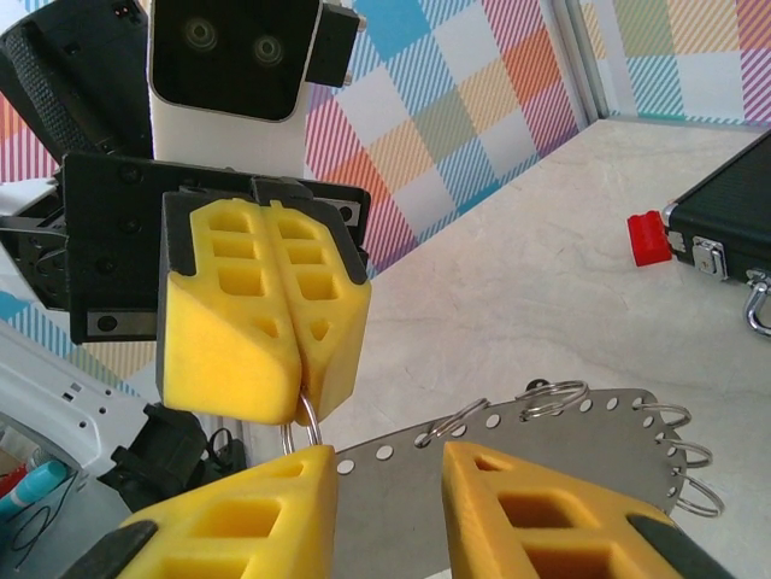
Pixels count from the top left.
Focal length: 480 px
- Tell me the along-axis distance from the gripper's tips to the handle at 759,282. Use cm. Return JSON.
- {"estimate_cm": 26.3}
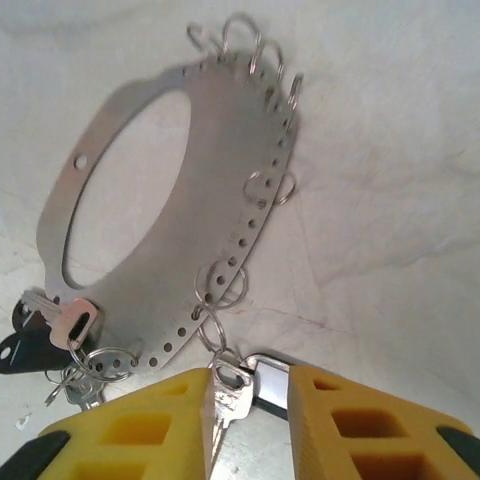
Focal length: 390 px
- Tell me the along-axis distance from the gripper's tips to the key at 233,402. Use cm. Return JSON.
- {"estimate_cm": 5.1}
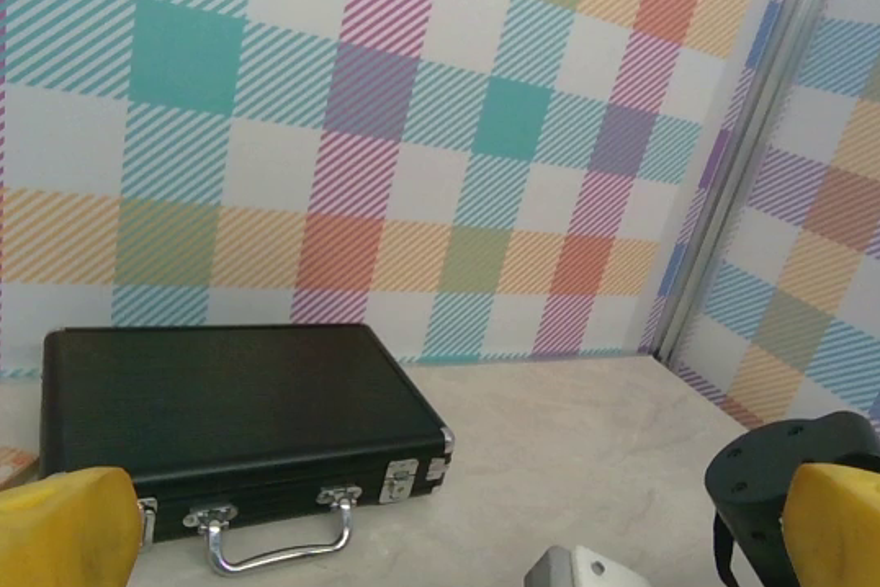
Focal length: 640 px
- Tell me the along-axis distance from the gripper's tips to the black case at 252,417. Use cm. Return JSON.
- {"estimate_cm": 32.0}
